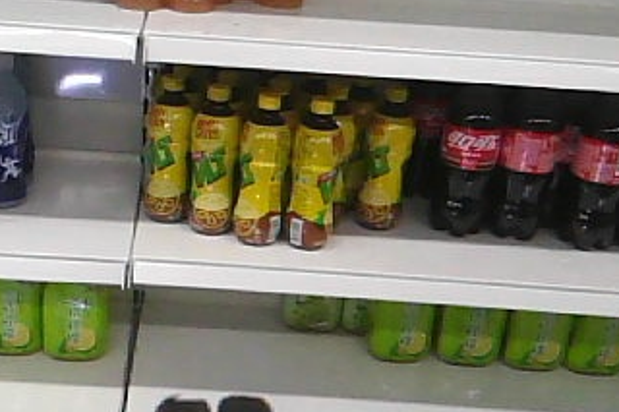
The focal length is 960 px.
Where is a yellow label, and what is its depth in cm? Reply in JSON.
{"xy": [391, 138], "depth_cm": 130.4}
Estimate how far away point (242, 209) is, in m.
1.280
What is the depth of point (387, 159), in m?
1.320
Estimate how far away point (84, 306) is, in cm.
142.5
